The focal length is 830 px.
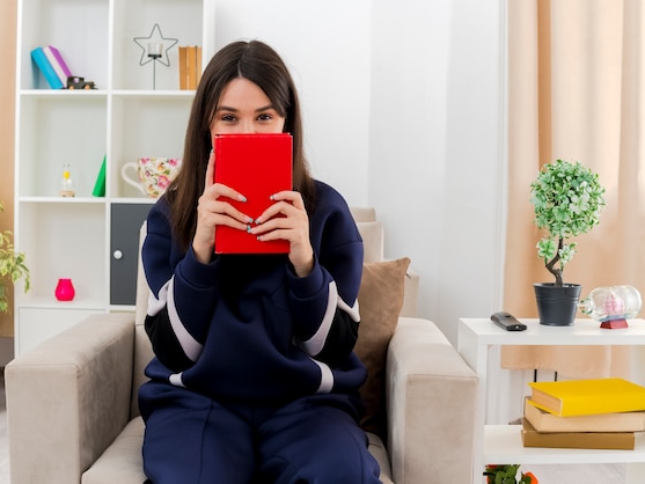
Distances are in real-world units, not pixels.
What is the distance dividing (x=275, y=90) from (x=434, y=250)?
1573 millimetres

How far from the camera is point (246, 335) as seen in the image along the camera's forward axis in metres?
1.44

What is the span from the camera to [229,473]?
4.30 feet

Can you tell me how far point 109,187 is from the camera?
295cm

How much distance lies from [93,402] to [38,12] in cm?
208

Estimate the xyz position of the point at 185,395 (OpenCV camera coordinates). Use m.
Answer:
(-0.24, 0.27, 1.48)

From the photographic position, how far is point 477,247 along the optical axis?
9.21ft

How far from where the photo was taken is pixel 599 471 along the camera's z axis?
2.50m

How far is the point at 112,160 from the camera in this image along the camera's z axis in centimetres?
294

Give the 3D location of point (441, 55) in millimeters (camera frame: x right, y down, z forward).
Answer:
(419, -656, 2926)

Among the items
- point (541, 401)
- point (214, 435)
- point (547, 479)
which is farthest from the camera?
point (547, 479)

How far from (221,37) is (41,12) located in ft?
2.29

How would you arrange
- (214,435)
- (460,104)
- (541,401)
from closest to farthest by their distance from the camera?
1. (214,435)
2. (541,401)
3. (460,104)

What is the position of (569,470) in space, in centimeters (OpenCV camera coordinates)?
(74, 69, 252)

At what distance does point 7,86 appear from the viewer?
3200 millimetres

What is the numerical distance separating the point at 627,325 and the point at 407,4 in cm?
165

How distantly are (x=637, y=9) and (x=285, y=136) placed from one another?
4.56 ft

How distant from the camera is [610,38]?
2456mm

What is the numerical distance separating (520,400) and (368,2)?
1.53m

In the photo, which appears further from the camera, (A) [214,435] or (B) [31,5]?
(B) [31,5]

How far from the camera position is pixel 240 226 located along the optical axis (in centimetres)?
134

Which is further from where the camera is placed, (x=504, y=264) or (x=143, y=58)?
(x=143, y=58)
